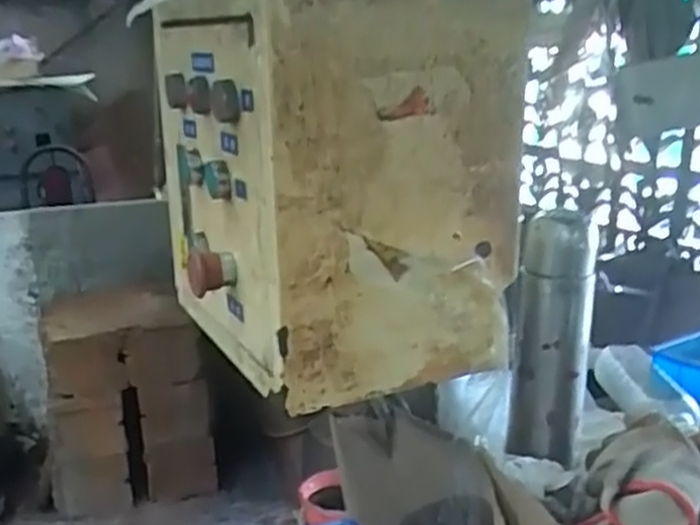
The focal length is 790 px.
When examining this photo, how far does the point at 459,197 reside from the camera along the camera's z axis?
0.581 meters

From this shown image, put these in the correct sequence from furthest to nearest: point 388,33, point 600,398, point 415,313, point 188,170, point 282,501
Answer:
point 282,501 → point 600,398 → point 188,170 → point 415,313 → point 388,33

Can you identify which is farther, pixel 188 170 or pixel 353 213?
pixel 188 170

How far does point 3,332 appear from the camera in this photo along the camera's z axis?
2.381 meters

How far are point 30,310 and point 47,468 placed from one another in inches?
18.39

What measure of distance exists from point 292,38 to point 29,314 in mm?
2041

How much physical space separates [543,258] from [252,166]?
0.943 feet

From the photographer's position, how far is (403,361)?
59.5 centimetres

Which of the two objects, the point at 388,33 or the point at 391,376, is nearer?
the point at 388,33

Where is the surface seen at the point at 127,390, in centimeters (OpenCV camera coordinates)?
(-62.8, 36.3, 221.0)

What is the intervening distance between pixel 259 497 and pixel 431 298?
1841 millimetres

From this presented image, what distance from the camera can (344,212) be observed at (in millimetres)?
537

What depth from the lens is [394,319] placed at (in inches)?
22.76

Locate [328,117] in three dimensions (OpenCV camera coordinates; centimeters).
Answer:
(-1.4, -9.6, 52.5)

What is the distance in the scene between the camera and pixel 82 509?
2229 mm

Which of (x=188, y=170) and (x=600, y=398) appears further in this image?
(x=600, y=398)

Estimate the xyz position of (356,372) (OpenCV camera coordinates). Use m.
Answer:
(0.005, 0.081, 0.575)

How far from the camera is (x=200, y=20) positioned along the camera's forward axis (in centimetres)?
62.3

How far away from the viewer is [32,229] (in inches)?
91.22

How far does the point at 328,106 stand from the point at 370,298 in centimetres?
13.9

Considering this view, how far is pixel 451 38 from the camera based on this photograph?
20.77 inches

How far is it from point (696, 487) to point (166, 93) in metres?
0.536

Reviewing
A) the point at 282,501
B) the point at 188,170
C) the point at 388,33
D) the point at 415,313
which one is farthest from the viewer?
the point at 282,501
